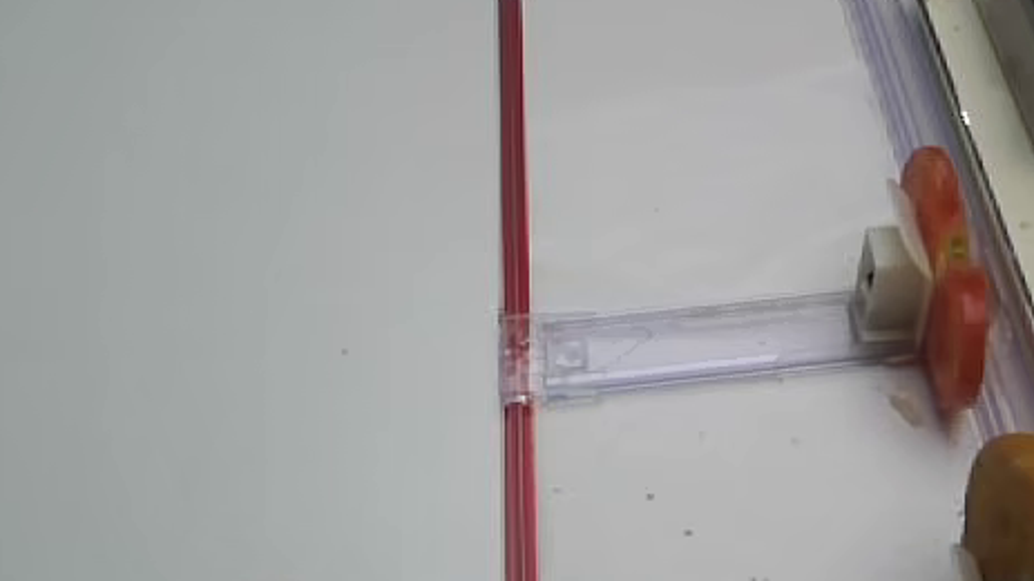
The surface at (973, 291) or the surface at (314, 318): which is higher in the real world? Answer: the surface at (973, 291)
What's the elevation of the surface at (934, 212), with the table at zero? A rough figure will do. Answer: approx. 55 mm
